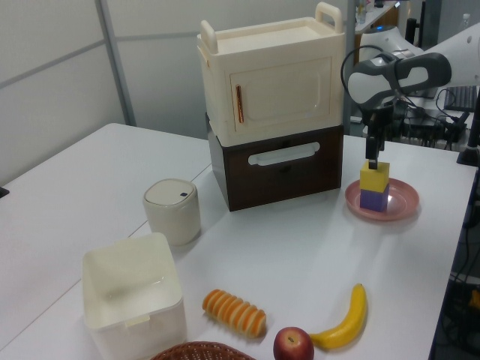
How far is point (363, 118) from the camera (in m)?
1.139
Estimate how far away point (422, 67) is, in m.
0.807
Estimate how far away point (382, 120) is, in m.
1.109
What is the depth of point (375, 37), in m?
0.999
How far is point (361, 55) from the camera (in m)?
1.042
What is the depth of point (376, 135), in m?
1.132
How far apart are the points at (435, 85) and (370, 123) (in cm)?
31.7
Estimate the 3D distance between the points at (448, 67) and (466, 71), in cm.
2.9
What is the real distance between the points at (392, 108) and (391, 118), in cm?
2.5
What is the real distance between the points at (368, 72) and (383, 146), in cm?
36.0
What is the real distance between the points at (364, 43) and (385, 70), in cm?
17.0
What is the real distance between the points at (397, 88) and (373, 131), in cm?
26.7
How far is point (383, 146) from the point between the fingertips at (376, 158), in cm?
4.6
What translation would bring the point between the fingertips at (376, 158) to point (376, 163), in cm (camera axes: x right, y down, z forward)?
-1.6, 1.6, -4.8
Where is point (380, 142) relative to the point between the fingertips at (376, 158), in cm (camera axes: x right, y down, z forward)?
-1.2, -3.6, -7.1
